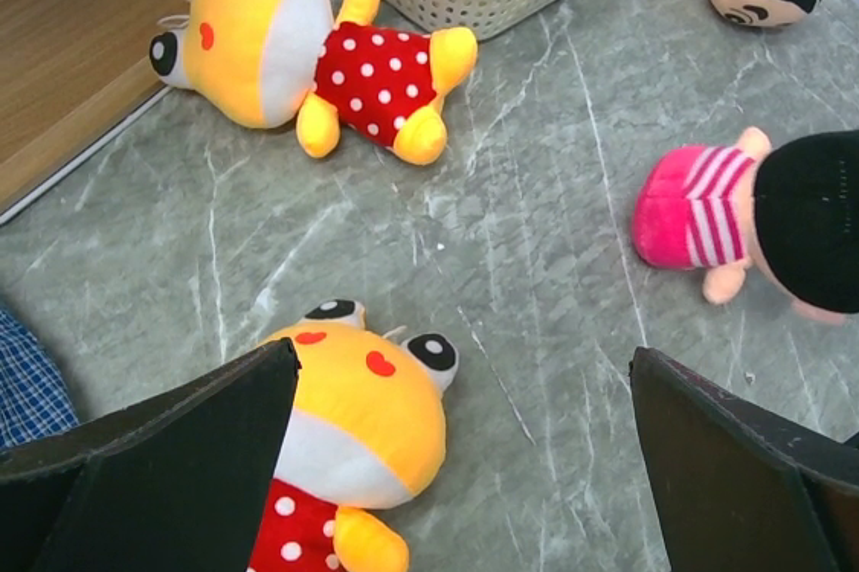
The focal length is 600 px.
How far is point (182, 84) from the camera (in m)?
0.40
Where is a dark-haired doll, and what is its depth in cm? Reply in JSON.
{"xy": [826, 208], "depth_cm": 35.3}
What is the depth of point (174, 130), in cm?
40.8
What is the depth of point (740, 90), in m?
0.56
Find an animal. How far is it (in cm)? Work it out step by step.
Location: (263, 48)
Endpoints: (189, 8), (444, 98)
Apparent span = √((444 − 189)² + (98 − 8)²) = 270 px
True span ≈ 17.1 cm
Depth = focal length × true span ÷ apparent span = 600 × 17.1 ÷ 270 = 38.0 cm
